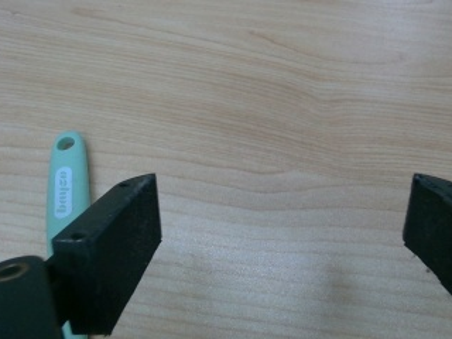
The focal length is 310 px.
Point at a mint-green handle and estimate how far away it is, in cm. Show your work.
Position in the image: (68, 195)
Endpoints: (47, 193), (89, 193)
Apparent size = 89 - 47 = 42 px
True size: about 1.7 cm
Distance from the camera = focal length * true size / apparent size = 310 * 1.7 / 42 = 12.5 cm
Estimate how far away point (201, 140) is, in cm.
15.7
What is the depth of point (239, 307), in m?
0.122
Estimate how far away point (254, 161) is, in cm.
15.3
